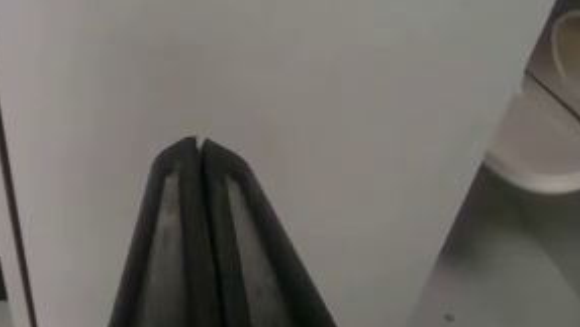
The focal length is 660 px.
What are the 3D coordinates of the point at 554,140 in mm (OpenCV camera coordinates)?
(152, -13, 436)

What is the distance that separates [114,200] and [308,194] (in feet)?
0.291

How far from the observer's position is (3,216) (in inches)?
9.92

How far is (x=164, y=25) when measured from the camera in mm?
227

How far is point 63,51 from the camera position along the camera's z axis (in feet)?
0.718

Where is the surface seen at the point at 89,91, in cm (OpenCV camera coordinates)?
(-7.3, -2.6, 23.3)

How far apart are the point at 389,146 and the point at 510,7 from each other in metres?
0.071

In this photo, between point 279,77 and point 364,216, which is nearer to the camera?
point 279,77

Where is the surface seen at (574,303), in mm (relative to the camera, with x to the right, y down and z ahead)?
(239, 122, 632)

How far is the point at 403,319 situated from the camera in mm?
405

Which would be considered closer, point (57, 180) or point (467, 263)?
point (57, 180)

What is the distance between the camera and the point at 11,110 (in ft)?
0.738

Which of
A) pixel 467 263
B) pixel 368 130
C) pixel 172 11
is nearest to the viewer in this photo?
pixel 172 11

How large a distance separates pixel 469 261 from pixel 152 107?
18.31 inches

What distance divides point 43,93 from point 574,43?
16.06 inches

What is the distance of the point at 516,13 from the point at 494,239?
1.397 ft

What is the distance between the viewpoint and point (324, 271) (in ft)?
1.146

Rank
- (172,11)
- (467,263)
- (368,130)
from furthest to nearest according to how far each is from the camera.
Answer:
(467,263), (368,130), (172,11)

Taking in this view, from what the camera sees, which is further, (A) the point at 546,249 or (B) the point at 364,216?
(A) the point at 546,249

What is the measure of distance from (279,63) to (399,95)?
0.057 meters

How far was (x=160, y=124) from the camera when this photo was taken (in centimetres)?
25.2

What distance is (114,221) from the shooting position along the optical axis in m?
0.277

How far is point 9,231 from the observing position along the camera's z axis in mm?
258
